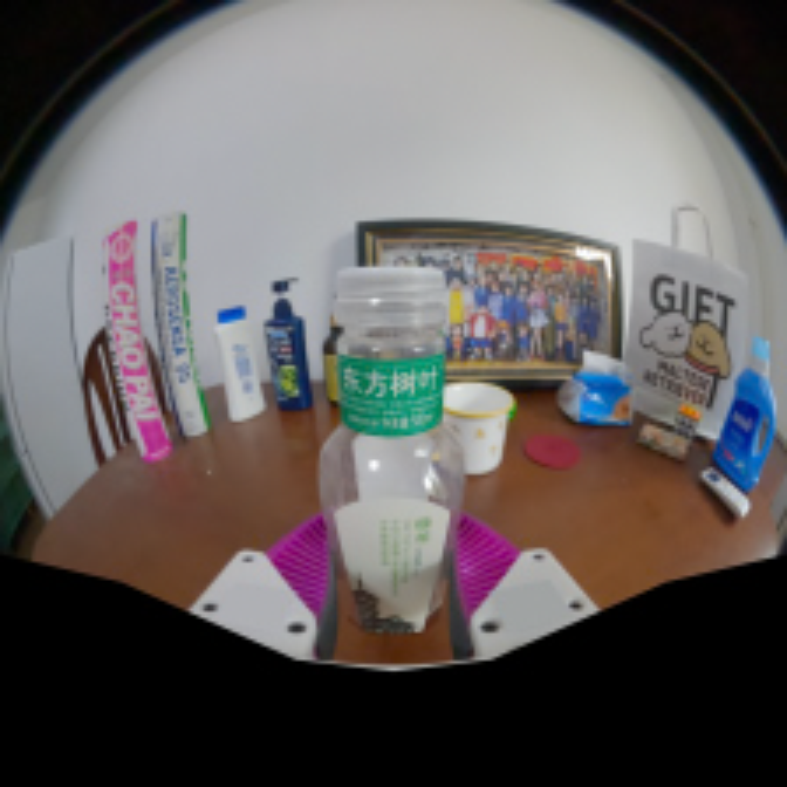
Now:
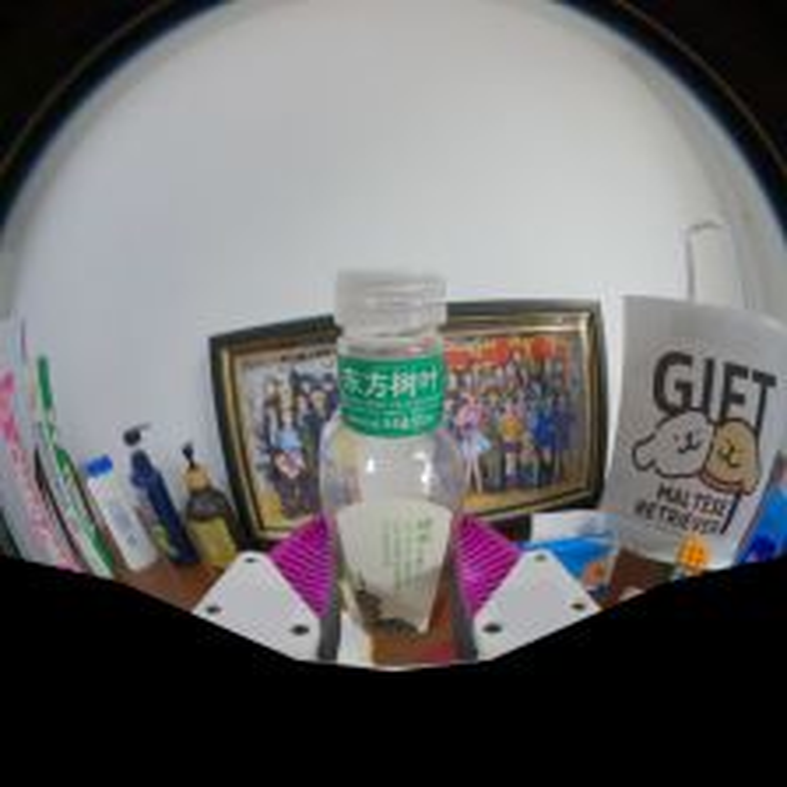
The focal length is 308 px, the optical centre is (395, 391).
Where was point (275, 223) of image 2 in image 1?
[402, 156]
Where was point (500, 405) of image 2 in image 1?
[555, 297]
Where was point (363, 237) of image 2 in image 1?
[467, 177]
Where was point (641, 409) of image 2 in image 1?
[643, 307]
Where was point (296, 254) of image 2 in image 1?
[419, 180]
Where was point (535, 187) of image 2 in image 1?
[579, 166]
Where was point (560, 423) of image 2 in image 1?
[591, 319]
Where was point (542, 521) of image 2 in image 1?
[588, 355]
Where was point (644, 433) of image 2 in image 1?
[646, 323]
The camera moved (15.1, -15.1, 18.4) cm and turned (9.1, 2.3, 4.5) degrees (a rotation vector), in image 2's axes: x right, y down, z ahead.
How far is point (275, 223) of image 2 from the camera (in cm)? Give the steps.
In image 1: (402, 156)
Lens distortion: too large to triangulate
Estimated depth ≈ 41.8 cm
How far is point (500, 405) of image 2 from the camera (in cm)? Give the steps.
In image 1: (555, 297)
Lens distortion: too large to triangulate
Estimated depth ≈ 41.9 cm
